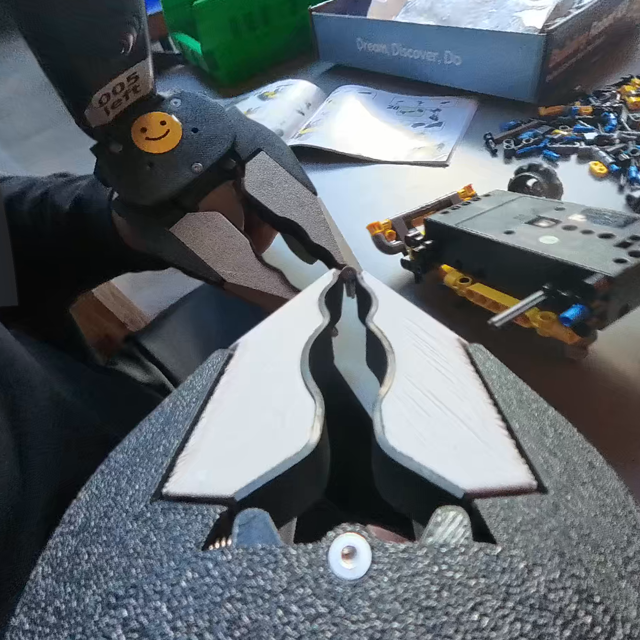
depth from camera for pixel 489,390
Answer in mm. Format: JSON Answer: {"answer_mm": 81}
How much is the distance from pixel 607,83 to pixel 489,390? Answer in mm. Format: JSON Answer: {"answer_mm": 421}
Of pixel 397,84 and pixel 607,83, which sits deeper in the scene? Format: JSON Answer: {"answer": "pixel 397,84"}
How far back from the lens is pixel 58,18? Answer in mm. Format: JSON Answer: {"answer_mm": 133}
